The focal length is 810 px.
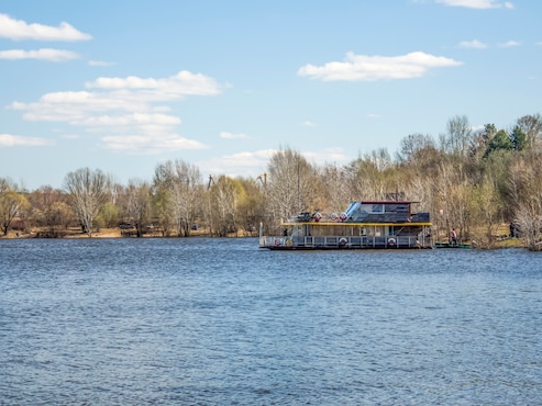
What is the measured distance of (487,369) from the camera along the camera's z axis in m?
23.6

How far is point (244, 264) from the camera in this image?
6285cm

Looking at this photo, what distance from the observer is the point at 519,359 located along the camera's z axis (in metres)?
24.8

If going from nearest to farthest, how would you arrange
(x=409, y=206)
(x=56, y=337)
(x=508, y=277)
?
1. (x=56, y=337)
2. (x=508, y=277)
3. (x=409, y=206)

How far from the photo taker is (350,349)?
2654cm

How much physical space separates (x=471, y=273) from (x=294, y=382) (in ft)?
109

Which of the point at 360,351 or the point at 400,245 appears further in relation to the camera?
the point at 400,245

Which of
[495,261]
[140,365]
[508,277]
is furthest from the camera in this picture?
[495,261]

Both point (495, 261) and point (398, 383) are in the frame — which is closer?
point (398, 383)

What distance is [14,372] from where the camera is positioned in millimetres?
24127

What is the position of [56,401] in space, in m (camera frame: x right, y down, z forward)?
(-5.45, 5.05, 20.82)

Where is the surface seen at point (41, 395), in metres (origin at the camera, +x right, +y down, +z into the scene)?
(-5.98, 5.03, 21.36)

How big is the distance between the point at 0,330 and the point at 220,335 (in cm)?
869

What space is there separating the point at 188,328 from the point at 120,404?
35.8 feet

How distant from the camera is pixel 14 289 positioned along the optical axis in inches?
1861

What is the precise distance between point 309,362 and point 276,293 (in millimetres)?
17669

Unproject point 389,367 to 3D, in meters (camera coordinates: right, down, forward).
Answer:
(3.50, 4.85, 23.87)

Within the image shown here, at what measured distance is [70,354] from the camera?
87.0 ft

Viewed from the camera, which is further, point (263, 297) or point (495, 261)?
point (495, 261)

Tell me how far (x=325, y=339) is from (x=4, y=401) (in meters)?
11.5

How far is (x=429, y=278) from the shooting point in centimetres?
5034

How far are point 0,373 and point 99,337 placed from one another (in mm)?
5928

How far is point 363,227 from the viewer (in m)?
79.5
